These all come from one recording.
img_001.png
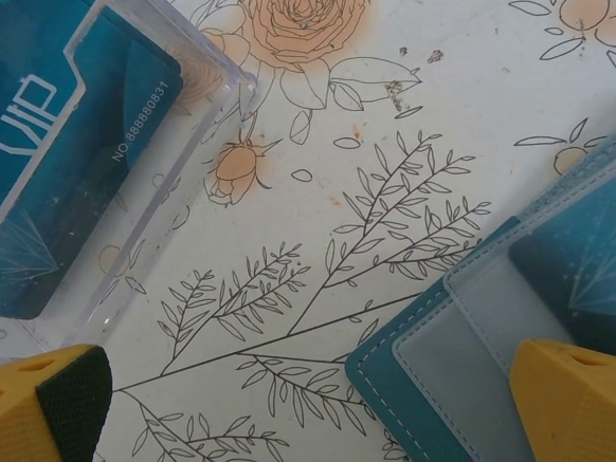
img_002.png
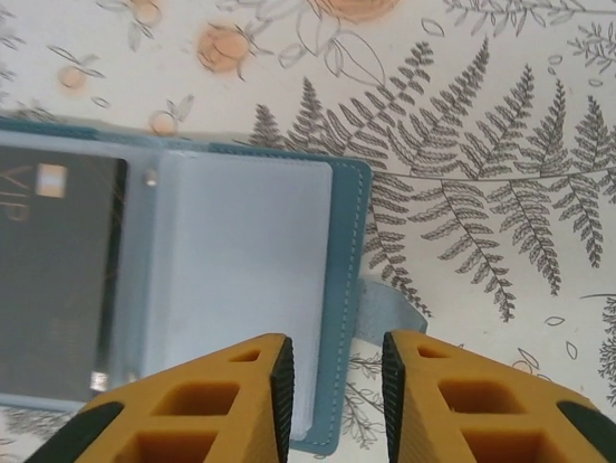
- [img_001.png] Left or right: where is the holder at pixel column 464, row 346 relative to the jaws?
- right
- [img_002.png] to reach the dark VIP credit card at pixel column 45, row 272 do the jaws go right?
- no
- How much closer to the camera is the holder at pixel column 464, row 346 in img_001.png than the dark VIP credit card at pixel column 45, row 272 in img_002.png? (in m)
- 0.056 m
